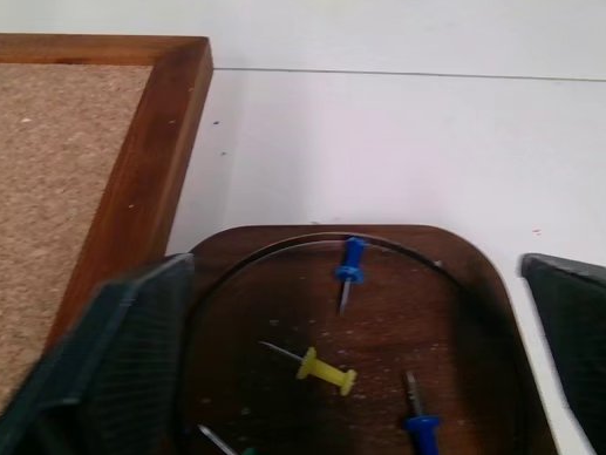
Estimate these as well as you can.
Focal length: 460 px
Q: how far is it point (x=509, y=137) to point (x=33, y=113)
1: 20.0 centimetres
2: 29.9 centimetres
A: 1
Q: Measure how far point (x=103, y=272) and point (x=363, y=235) are from each other.
1: 8.3 centimetres
2: 14.6 centimetres
A: 1
Q: Along the viewing direction, how far away is point (x=379, y=97)?
1: 12.6 centimetres
2: 7.3 centimetres
3: 21.7 centimetres
A: 3
Q: Could you estimate how far point (x=362, y=108) is from the camera?
1: 46.1 centimetres
2: 21.1 centimetres
A: 2
Q: the depth at point (x=33, y=113)?
1: 18.3 centimetres
2: 3.2 centimetres
3: 5.7 centimetres
4: 10.2 centimetres
A: 1
Q: How far from the camera would you say point (x=509, y=137) is?
1: 20.4 centimetres
2: 13.9 centimetres
3: 9.4 centimetres
4: 30.1 centimetres
A: 1
Q: What's the camera depth reading for point (x=145, y=224)?
1: 133.7 centimetres
2: 14.8 centimetres
3: 30.8 centimetres
4: 64.2 centimetres
A: 2
Q: Work out how far point (x=103, y=272) is from the camera's viewpoint.
1: 13.4 centimetres
2: 3.5 centimetres
3: 6.9 centimetres
A: 1
